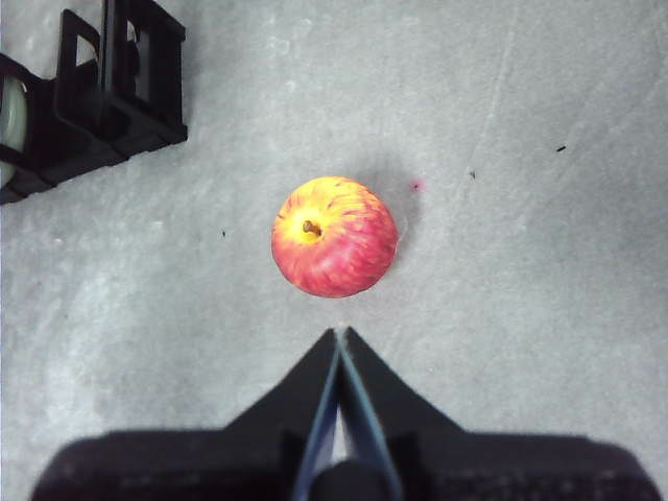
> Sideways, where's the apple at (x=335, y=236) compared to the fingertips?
Roughly 0.3 cm to the left.
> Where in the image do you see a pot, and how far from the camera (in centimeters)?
I can't answer that: there isn't a pot in the photo.
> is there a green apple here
no
